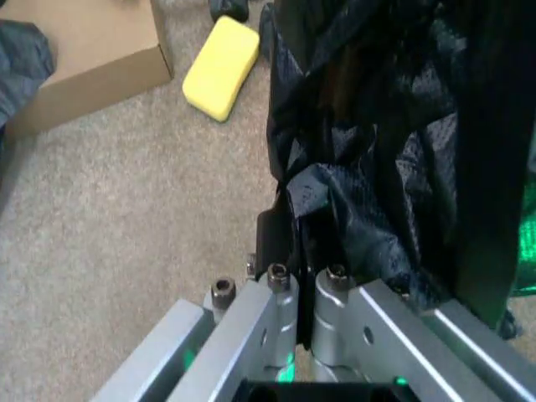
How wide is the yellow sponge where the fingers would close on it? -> 6.9 centimetres
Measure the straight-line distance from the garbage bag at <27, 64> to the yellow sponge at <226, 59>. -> 24.4 centimetres
